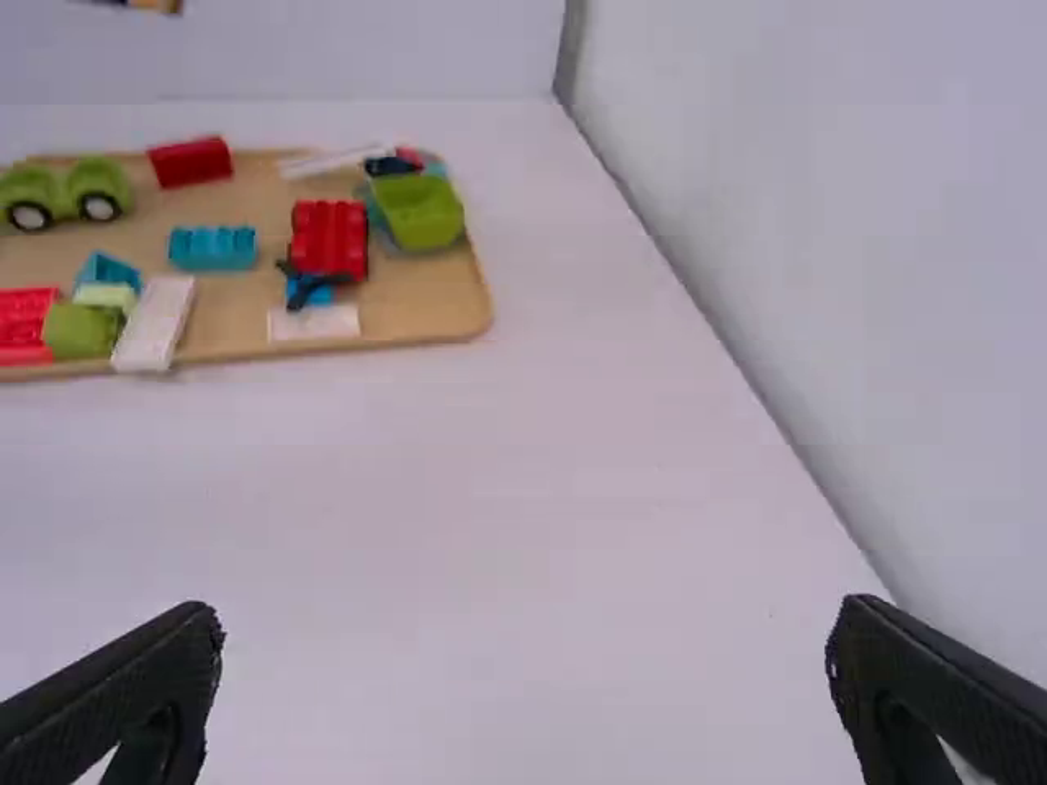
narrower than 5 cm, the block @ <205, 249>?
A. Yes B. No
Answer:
A
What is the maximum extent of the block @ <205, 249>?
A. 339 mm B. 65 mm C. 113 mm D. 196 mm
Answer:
B
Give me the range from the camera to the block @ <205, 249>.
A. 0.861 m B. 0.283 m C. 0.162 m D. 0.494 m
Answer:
D
